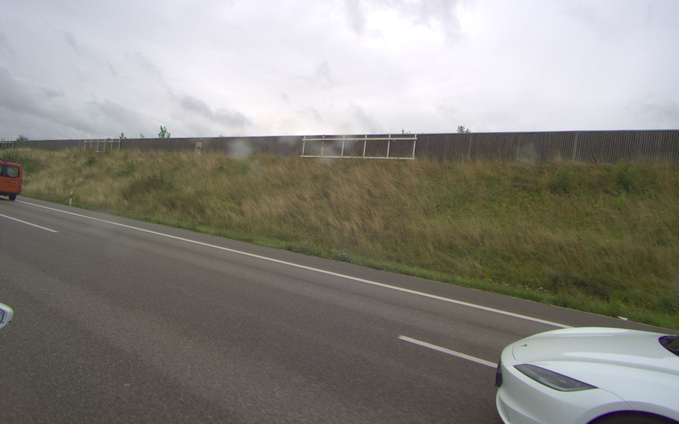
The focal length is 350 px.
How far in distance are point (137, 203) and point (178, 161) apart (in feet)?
32.8

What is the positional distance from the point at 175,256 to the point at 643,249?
16.4 m

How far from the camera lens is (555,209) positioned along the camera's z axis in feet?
56.0

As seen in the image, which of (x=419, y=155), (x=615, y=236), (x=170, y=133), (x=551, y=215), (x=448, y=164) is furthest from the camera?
(x=170, y=133)

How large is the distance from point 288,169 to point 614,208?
20.9 m

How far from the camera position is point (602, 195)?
667 inches

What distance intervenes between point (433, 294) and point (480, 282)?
13.5 feet

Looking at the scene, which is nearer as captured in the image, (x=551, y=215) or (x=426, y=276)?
(x=426, y=276)

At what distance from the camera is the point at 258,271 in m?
8.81

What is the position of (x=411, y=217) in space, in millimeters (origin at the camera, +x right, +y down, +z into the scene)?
(3784, -201, 18687)

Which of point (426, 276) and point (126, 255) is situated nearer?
point (126, 255)

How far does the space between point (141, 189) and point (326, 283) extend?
28821 millimetres

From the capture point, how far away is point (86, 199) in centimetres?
3196

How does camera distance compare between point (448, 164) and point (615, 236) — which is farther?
point (448, 164)

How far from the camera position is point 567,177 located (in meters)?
17.8

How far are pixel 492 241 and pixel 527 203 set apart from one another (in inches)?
157

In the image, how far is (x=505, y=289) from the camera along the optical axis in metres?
11.6

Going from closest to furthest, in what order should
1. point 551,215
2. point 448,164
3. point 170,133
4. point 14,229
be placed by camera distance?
point 14,229 → point 551,215 → point 448,164 → point 170,133

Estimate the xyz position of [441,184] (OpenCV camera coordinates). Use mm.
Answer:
(6170, -2169, 21356)

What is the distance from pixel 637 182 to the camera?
17121 millimetres

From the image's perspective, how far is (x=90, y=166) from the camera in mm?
43359

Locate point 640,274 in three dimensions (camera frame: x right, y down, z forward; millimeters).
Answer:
(10873, 1836, 12684)

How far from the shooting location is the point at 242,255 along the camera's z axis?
11.4 m
